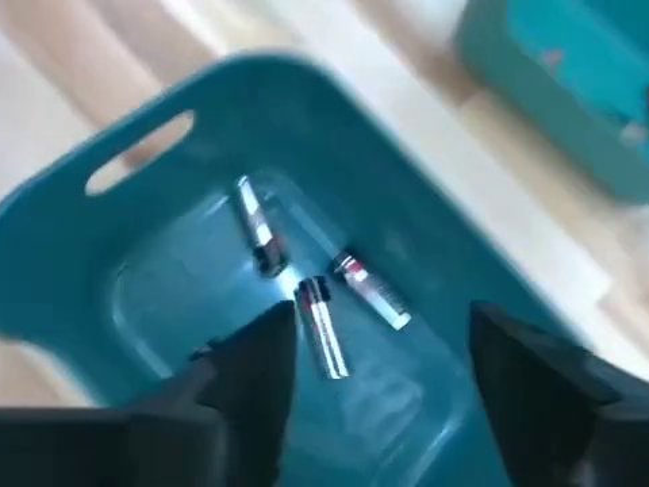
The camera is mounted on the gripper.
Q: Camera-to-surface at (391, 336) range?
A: Maybe 9.0 inches.
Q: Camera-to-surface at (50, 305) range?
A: Maybe 6.3 inches.
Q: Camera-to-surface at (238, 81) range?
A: Maybe 6.8 inches.
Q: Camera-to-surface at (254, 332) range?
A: Maybe 3.4 inches.
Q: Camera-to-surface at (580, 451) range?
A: Maybe 2.4 inches.
